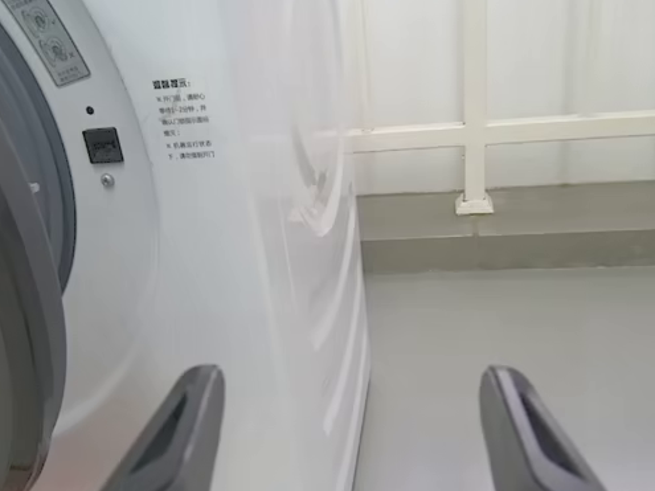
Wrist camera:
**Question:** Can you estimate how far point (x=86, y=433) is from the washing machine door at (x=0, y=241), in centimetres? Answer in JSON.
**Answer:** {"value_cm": 24.9}

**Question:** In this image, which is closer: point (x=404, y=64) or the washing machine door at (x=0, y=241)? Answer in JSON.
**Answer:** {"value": "washing machine door at (x=0, y=241)"}

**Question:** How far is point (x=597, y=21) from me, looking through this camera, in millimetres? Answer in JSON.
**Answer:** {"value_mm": 1115}

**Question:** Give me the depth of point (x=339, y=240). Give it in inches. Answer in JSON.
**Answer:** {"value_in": 25.4}

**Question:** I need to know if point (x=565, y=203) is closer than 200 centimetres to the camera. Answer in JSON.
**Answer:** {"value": true}

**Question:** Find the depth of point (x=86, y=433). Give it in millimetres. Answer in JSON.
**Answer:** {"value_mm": 476}

